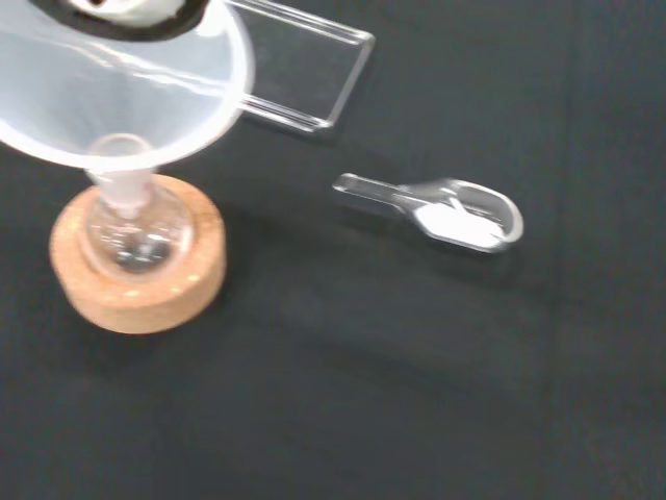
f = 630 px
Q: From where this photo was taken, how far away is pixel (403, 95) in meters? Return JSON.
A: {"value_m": 0.427}
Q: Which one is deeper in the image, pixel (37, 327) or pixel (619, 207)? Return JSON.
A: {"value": "pixel (619, 207)"}
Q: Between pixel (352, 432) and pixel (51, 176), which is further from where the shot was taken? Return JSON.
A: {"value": "pixel (51, 176)"}
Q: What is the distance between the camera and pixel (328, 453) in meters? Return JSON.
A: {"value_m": 0.295}
